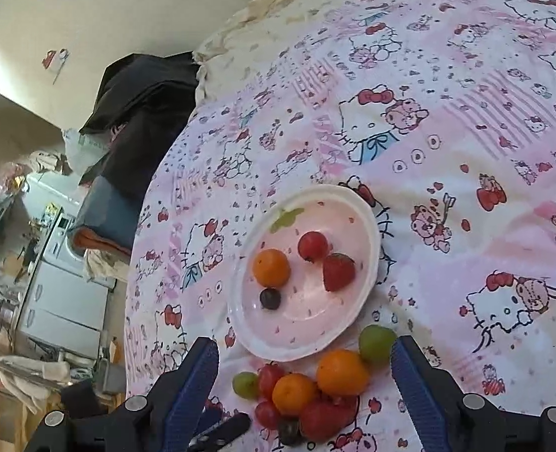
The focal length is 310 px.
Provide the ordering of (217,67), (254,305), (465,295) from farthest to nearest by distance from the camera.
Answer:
(217,67) → (254,305) → (465,295)

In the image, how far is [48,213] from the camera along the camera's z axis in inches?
98.12

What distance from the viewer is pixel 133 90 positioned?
1.098 meters

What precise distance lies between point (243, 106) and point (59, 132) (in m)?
3.122

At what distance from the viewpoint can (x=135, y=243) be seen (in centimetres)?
58.4

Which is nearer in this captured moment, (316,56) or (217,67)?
(316,56)

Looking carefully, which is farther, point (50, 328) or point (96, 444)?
point (50, 328)

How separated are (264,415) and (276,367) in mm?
50

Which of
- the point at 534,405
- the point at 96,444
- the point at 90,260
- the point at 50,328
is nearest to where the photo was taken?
the point at 96,444

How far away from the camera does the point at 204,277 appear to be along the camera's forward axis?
431 millimetres

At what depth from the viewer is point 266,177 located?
0.462 metres

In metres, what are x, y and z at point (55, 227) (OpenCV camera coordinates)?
(-2.173, -0.055, 2.426)

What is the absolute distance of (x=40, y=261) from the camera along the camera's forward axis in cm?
214.5

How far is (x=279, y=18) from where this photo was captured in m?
0.970

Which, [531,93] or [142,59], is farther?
[142,59]

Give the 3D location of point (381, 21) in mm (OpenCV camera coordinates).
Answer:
(177, -384, 453)

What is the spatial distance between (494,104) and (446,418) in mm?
287

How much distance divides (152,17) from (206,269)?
1482 millimetres

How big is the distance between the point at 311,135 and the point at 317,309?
0.249 m

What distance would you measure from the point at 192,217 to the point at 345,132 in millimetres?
318

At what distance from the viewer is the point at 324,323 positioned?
0.925 ft

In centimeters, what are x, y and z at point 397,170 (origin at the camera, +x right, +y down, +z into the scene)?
(11.7, -5.7, 28.7)

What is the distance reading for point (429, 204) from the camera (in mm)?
247
